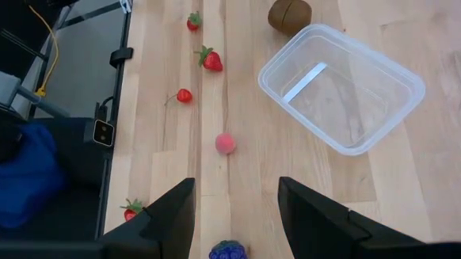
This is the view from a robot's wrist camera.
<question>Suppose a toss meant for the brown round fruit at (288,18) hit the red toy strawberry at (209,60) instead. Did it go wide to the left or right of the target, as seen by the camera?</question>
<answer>left</answer>
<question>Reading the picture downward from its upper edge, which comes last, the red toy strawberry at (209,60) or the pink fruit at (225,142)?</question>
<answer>the pink fruit</answer>
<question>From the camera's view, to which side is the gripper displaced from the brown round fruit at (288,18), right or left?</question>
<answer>left</answer>
